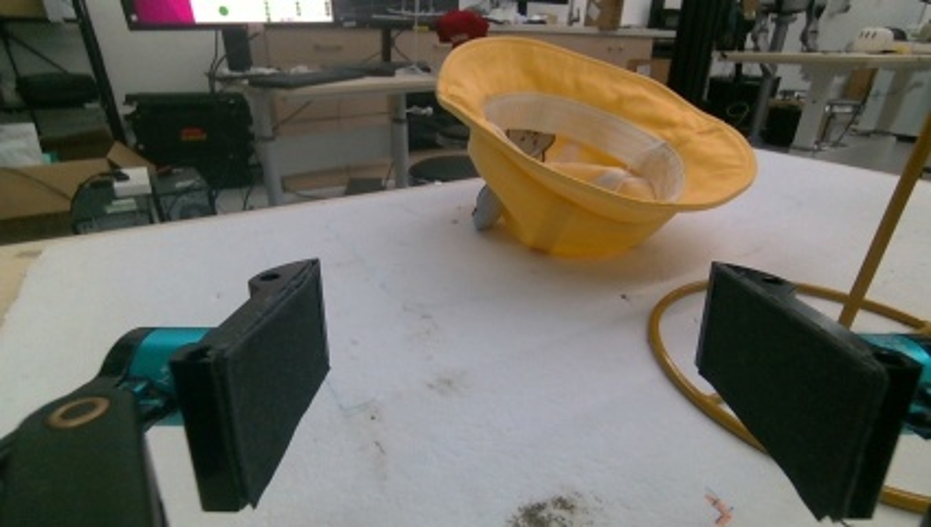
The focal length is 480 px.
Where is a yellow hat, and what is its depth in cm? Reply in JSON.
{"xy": [637, 159], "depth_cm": 37.5}
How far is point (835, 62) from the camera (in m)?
1.899
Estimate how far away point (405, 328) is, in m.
0.244
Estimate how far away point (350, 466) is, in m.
0.164
